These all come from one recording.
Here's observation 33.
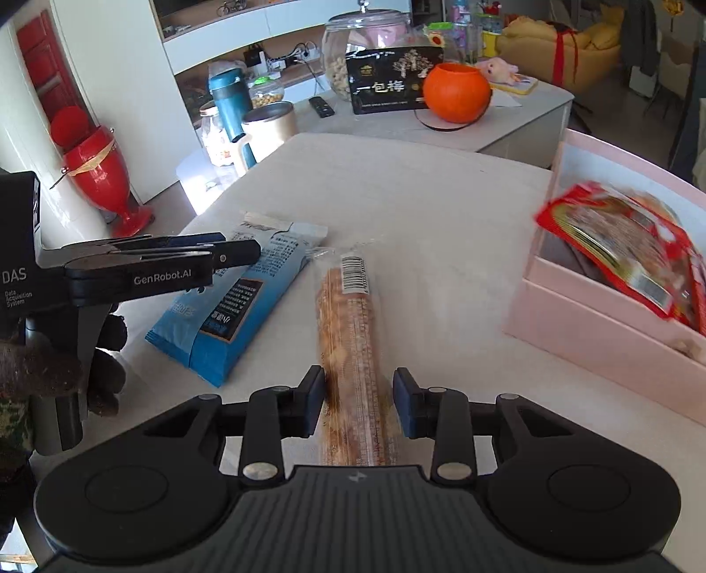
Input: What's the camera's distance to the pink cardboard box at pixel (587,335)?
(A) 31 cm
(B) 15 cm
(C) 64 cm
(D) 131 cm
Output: (B) 15 cm
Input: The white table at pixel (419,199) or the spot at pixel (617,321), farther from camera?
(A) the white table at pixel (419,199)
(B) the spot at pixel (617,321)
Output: (A) the white table at pixel (419,199)
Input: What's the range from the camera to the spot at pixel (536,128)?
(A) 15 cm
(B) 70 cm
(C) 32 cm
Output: (B) 70 cm
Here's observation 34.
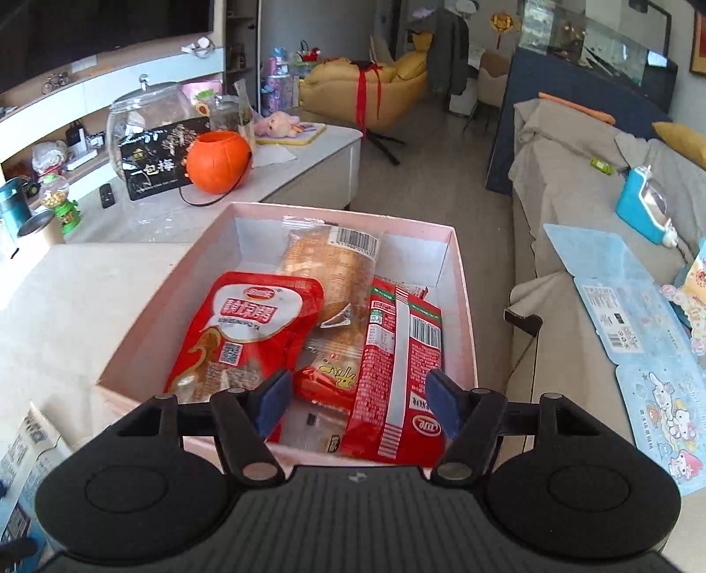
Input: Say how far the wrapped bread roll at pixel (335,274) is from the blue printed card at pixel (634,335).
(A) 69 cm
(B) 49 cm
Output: (B) 49 cm
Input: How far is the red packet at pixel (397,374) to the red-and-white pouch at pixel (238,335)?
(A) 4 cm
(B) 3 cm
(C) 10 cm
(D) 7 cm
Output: (C) 10 cm
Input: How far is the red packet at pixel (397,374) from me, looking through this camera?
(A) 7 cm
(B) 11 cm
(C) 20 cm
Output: (C) 20 cm
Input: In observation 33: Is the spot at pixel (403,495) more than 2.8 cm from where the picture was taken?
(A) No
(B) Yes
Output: (B) Yes
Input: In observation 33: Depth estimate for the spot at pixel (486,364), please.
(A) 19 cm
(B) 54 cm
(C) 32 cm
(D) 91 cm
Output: (A) 19 cm
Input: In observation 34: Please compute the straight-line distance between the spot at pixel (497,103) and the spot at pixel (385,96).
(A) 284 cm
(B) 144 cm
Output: (B) 144 cm
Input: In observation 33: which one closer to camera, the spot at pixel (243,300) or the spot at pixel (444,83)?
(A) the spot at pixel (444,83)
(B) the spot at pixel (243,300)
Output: (B) the spot at pixel (243,300)
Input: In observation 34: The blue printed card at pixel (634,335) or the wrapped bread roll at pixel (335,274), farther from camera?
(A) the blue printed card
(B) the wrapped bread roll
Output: (A) the blue printed card
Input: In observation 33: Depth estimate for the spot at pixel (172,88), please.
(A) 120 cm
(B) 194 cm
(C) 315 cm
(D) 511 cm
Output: (A) 120 cm
